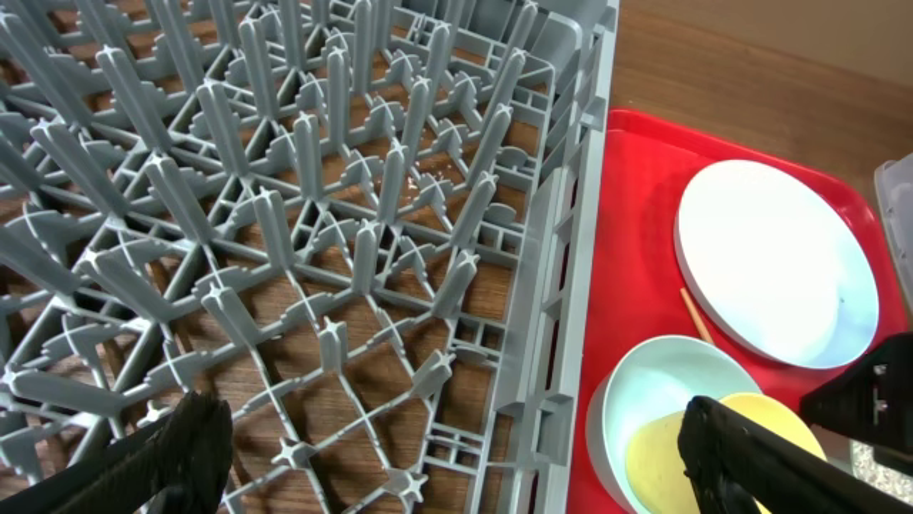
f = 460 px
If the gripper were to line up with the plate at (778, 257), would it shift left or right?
right
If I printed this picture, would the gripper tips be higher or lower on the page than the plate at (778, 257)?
lower
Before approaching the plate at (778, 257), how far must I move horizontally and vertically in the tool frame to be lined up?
27.7 centimeters right, 10.2 centimeters down
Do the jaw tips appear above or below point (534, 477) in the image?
above
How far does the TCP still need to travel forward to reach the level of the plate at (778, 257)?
approximately 28.6 centimeters
